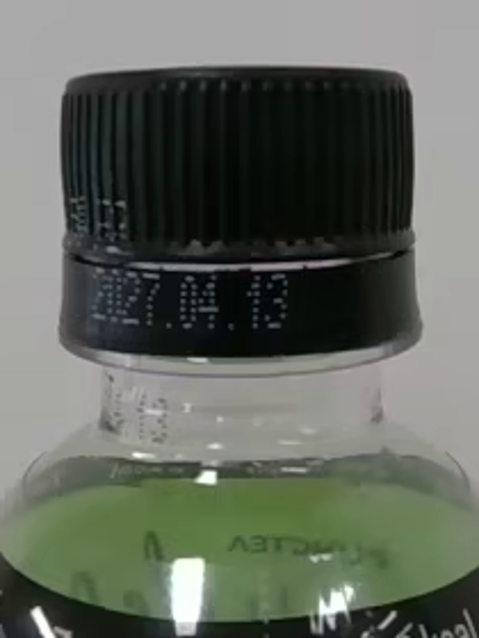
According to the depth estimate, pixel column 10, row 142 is 23.5 cm from the camera.
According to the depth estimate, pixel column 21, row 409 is 23.5 cm from the camera.
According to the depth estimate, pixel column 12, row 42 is 23.5 cm from the camera.
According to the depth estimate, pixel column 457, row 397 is 22.5 cm from the camera.
